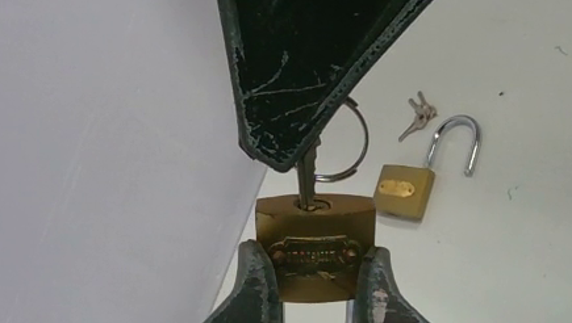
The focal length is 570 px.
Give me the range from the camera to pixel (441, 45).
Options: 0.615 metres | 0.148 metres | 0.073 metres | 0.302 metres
0.615 metres
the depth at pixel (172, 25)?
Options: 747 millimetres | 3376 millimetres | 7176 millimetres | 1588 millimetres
747 millimetres
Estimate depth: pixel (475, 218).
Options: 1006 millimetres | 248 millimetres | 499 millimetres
499 millimetres
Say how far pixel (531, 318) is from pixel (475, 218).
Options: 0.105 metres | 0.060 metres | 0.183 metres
0.105 metres
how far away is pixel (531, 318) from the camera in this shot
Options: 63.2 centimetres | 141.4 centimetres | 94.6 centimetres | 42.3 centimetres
42.3 centimetres
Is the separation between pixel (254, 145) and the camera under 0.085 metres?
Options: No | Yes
No
